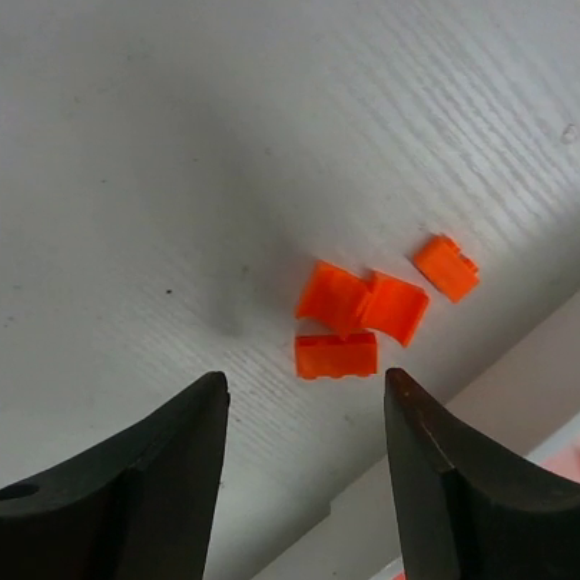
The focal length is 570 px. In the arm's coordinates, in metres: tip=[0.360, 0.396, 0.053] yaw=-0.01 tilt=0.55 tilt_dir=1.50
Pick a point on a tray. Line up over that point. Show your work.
Tray: pixel (537, 355)
Going straight down, the gripper lands at: (305, 359)
Gap right in the picture ≈ 0.064 m
Gap up in the picture ≈ 0.004 m
Picture right, in the arm's axes = (cos(yaw), sin(yaw)) = (cos(-0.01), sin(-0.01)) = (1.000, -0.010)
Picture up, in the arm's axes = (-sin(yaw), cos(yaw)) = (0.010, 1.000)
Move = gap right × picture right + gap up × picture up = 0.064 × (1.000, -0.010) + 0.004 × (0.010, 1.000) = (0.064, 0.003) m
Target = tip + move = (0.360, 0.396) + (0.064, 0.003) = (0.424, 0.399) m
Distance to move = √(0.064² + 0.003²) = 0.064 m
Lined up already (within 0.02 m)? 0.064 ≥ 0.02, so no
